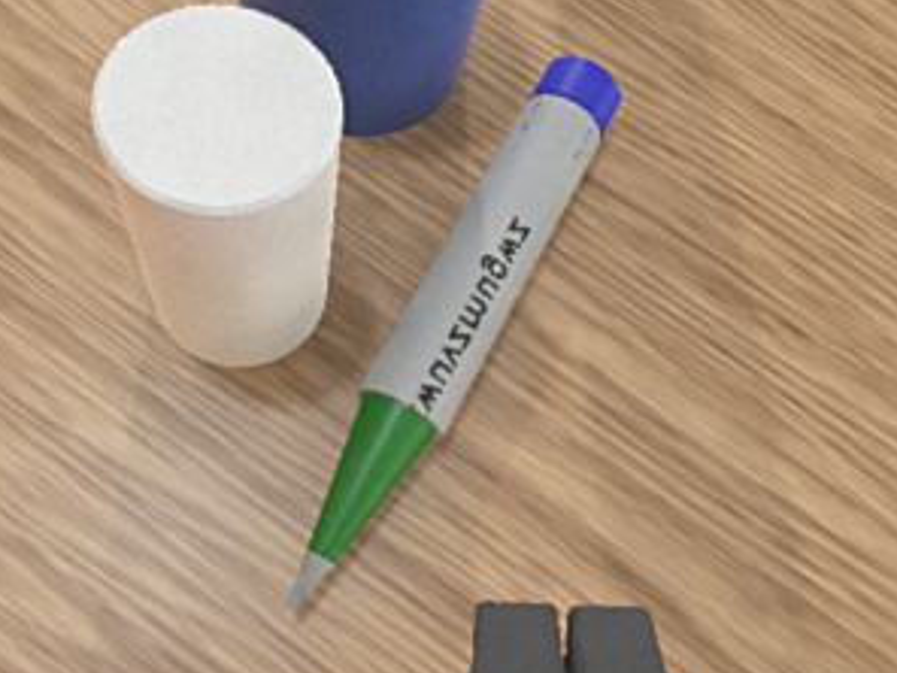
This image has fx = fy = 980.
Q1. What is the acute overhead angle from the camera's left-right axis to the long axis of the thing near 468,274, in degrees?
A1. about 63°

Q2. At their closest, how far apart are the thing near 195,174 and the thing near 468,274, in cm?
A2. about 1.4cm

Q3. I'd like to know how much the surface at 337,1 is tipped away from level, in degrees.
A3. about 90°

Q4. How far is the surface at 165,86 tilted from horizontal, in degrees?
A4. about 0°

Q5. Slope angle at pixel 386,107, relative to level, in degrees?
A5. about 89°

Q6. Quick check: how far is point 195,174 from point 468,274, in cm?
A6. about 6.3cm

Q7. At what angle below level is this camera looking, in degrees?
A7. about 68°

